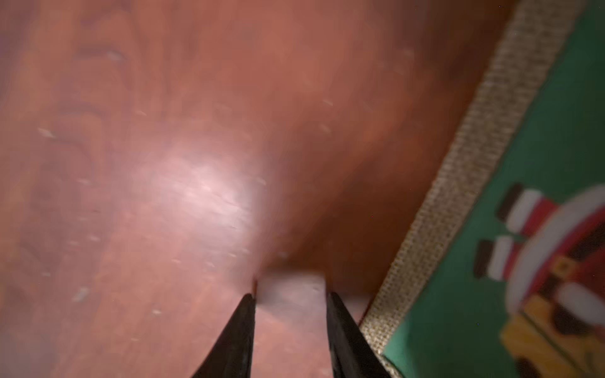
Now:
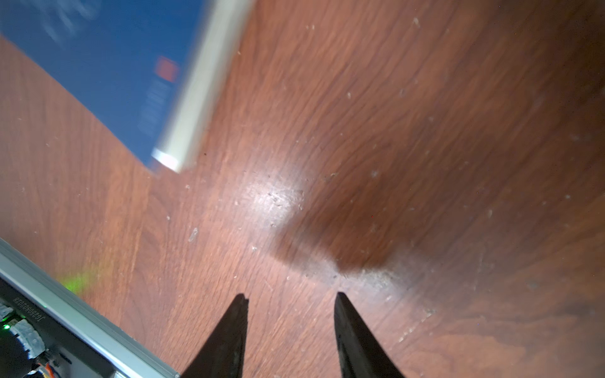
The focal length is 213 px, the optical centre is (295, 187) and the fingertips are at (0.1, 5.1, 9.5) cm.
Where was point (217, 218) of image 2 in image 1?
[113, 280]
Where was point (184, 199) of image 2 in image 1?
[68, 256]
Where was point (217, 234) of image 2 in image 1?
[114, 295]
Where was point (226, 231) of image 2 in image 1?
[125, 293]
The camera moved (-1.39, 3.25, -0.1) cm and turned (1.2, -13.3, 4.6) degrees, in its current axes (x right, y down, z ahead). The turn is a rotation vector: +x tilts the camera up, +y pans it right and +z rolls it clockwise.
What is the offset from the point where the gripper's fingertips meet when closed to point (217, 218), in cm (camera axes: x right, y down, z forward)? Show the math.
Match in image 1: (113, 280)
Lens distortion: small
Without the rotation = (113, 280) rotated by (-1.2, 13.3, -4.6) degrees = (191, 282)
Disparity in y = 282 - 218 = 64 px
Pixels from centre = 282 - 187 = 95 px
Depth = (focal length · move down - pixels from centre · move ahead) / disparity = (213 · 3.25 - 95 · (-0.1)) / 64 = (692.25 - (-9.5)) / 64 = 701.75 / 64 = 11.0 cm
Right of the camera = (x - centre x) · depth / focal length = (217 - 295) · 11.0 / 213 = -4.0 cm
Down from the camera = (y - centre y) · depth / focal length = (218 - 187) · 11.0 / 213 = 1.6 cm
From the fingertips = (right, down, depth) - fingertips = (-4.0, 1.6, 11.0) - (0.1, 5.1, 9.5) = (-4.1, -3.5, 1.5) cm
Between the fingers? no
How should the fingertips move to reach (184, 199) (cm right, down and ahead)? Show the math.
Match in image 1: (68, 256)
Lens distortion: small
Without the rotation = (68, 256) rotated by (-1.2, 13.3, -4.6) degrees = (158, 261)
Disparity in y = 261 - 199 = 62 px
Pixels from centre = 261 - 187 = 74 px
Depth = (focal length · move down - pixels from centre · move ahead) / disparity = (213 · 3.25 - 74 · (-0.1)) / 62 = (692.25 - (-7.4)) / 62 = 699.65 / 62 = 11.3 cm
Right of the camera = (x - centre x) · depth / focal length = (184 - 295) · 11.3 / 213 = -5.9 cm
Down from the camera = (y - centre y) · depth / focal length = (199 - 187) · 11.3 / 213 = 0.6 cm
From the fingertips = (right, down, depth) - fingertips = (-5.9, 0.6, 11.3) - (0.1, 5.1, 9.5) = (-6.0, -4.5, 1.8) cm
Between the fingers? no
